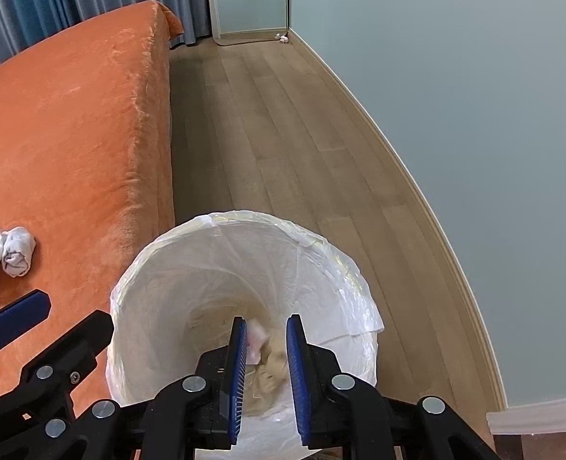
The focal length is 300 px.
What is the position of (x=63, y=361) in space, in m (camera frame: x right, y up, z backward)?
(-0.081, -0.047, -0.079)

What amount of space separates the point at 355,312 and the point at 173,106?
1.307 meters

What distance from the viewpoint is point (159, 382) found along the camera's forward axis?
0.903 feet

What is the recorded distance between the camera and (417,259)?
90.4 centimetres

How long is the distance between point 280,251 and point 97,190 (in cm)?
28.1

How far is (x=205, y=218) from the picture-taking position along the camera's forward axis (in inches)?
11.74

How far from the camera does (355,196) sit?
1018mm

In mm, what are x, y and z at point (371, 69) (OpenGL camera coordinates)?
(357, 643, -1029)

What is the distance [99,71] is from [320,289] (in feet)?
2.367

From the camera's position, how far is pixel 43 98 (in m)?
0.521

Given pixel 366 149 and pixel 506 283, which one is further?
pixel 366 149

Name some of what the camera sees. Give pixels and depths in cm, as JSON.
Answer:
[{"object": "white bag", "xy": [339, 276], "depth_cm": 29.8}, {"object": "beige knotted cloth", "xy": [270, 375], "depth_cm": 41.0}, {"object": "orange bed", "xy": [47, 123], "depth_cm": 46.0}]

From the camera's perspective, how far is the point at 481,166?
0.658 m

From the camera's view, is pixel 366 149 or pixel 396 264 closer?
pixel 396 264

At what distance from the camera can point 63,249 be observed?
31.4 cm

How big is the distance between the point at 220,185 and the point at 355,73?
0.775 metres

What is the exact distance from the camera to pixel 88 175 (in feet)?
1.255

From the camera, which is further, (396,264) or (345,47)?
(345,47)
